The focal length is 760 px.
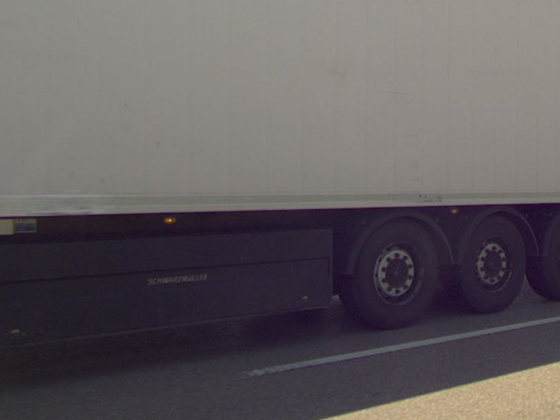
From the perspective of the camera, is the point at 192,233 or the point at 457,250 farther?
the point at 457,250

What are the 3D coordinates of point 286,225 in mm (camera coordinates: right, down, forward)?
(86, 134, 7115)

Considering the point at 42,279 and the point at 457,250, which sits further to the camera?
the point at 457,250

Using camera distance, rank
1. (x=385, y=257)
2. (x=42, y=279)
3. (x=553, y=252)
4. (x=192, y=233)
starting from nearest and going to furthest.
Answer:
(x=42, y=279) → (x=192, y=233) → (x=385, y=257) → (x=553, y=252)

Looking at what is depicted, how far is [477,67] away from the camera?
7.57 meters

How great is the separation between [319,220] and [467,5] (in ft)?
8.54

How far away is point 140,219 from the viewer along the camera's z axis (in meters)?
6.42

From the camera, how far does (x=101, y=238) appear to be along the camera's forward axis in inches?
243

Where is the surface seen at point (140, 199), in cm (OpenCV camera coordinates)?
(-98, -8, 592)

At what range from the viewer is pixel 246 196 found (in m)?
6.31

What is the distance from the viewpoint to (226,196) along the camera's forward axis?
20.4ft

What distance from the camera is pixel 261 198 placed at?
6.37 meters

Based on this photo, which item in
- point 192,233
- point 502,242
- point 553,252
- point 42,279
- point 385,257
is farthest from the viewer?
point 553,252

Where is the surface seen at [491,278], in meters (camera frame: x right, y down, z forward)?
(2.23, 0.71, 7.90)

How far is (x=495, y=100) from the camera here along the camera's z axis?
7.70m

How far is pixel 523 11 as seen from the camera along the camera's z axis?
25.8 feet

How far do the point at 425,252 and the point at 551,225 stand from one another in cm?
193

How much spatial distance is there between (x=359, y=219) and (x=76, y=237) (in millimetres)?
2640

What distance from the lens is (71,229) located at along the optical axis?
6225 mm

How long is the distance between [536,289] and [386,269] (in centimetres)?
268

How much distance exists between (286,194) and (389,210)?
1.57 m

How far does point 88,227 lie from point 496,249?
13.0ft
